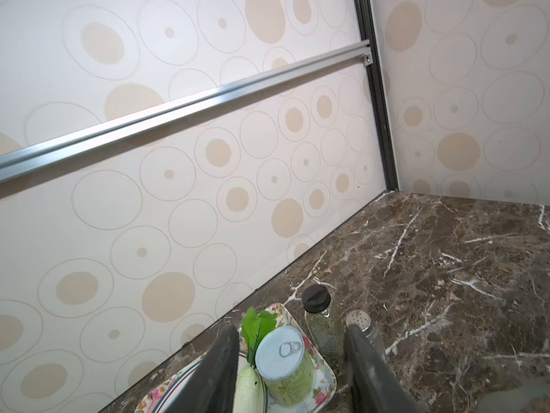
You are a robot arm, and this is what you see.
1. I want to know how far pixel [499, 169] is from pixel [188, 235]. (Unit: inches) No need to be exact.
31
2. What's the depth to pixel [298, 311]? (Unit: inches) No need to be exact.
19
3. Pixel [460, 357] is how far from pixel [298, 311]? (Unit: inches) No need to be exact.
11
4. distance camera pixel [374, 31]
(Unit: inches) No need to be exact.
26
5. Depth to pixel [188, 235], please. (Unit: inches) No need to be exact.
21
6. Depth to pixel [28, 25], please. (Unit: inches) No need to be exact.
15
7. So how far away from us is pixel [499, 169] in this picture? (Unit: inches) No need to be exact.
22
